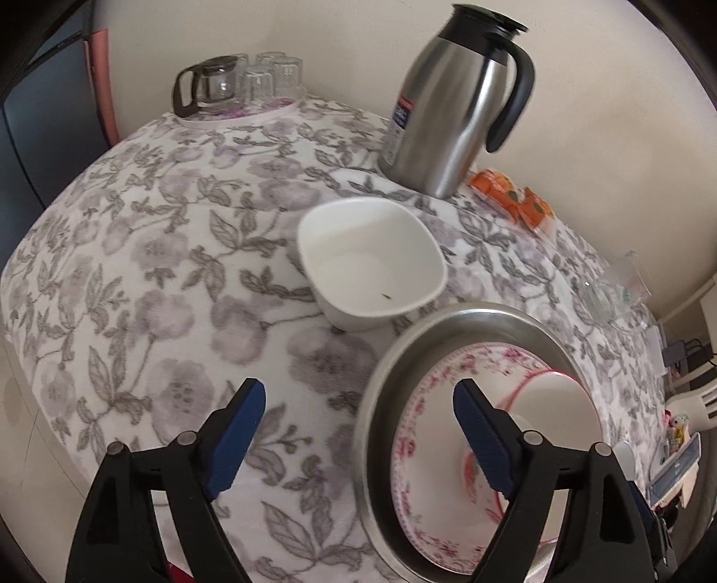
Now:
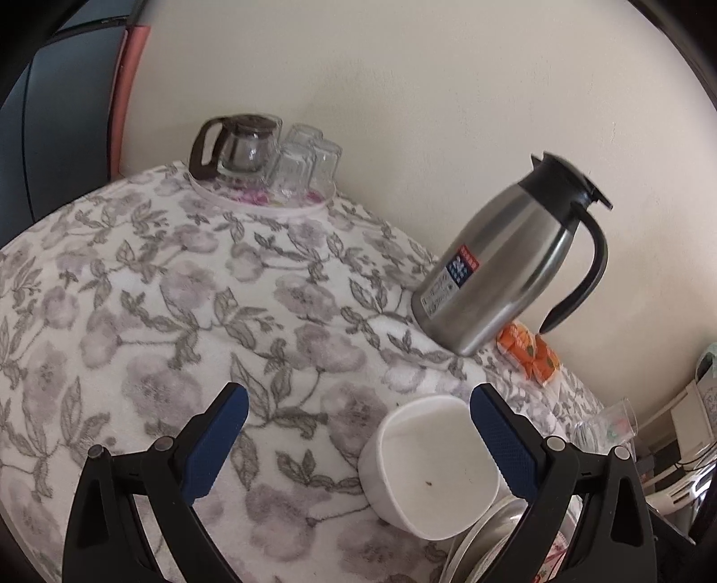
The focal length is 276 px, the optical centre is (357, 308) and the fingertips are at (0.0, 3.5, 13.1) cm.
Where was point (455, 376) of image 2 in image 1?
[419, 209]
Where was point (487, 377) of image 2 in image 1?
[458, 212]
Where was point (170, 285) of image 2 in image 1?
[166, 183]
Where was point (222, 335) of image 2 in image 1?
[205, 203]
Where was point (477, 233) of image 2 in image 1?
[412, 84]
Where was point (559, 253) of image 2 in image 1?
[492, 82]
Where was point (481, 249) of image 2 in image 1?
[417, 95]
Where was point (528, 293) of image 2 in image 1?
[475, 123]
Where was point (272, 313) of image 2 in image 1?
[243, 179]
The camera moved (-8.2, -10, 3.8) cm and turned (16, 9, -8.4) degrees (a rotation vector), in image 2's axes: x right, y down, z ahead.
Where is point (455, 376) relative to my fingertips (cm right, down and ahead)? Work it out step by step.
Same point in image 1: (419, 209)
Lens distortion: too large to triangulate
Depth ≈ 30.6 cm
Right of the camera ≈ 11.6 cm
Down from the camera ≈ 8.1 cm
Offset = (right, down, depth) − fingertips = (11.6, 8.1, 30.6) − (0.0, 3.5, 13.1) = (11.6, 4.6, 17.5) cm
Between the fingers? no
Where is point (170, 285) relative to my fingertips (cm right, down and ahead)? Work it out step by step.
Same point in image 1: (166, 183)
Lens distortion: too large to triangulate
Depth ≈ 22.7 cm
Right of the camera ≈ -18.5 cm
Down from the camera ≈ -2.3 cm
Offset = (right, down, depth) − fingertips = (-18.5, -2.3, 22.7) − (0.0, 3.5, 13.1) = (-18.5, -5.8, 9.6) cm
Between the fingers? no
